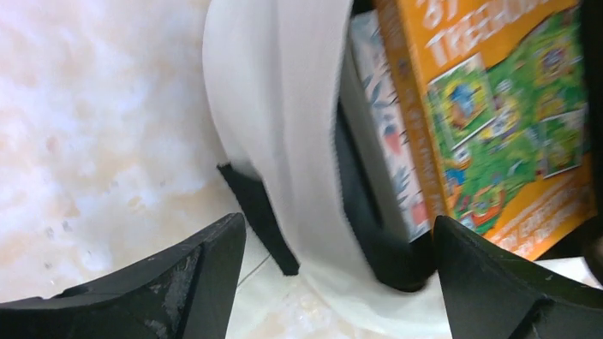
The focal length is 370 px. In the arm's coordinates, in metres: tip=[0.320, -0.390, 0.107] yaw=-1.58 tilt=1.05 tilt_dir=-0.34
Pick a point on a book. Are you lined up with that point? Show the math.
Book: at (480, 28)
Going straight down, the gripper lands at: (330, 225)
Offset right in the picture ≈ 0.084 m
Offset up in the picture ≈ 0.102 m
Picture right, in the arm's axes = (cos(yaw), sin(yaw)) = (cos(-1.58), sin(-1.58)) = (-0.009, -1.000)
Picture up, in the arm's axes = (-sin(yaw), cos(yaw)) = (1.000, -0.009)
Move = offset right · picture right + offset up · picture up = 0.084 · (-0.009, -1.000) + 0.102 · (1.000, -0.009) = (0.101, -0.085) m
New position = tip + move = (0.320, -0.390) + (0.101, -0.085) = (0.421, -0.475) m
Length of the move = √(0.101² + (-0.085)²) = 0.132 m
Lined up (within 0.02 m)? 0.132 ≥ 0.02, so no
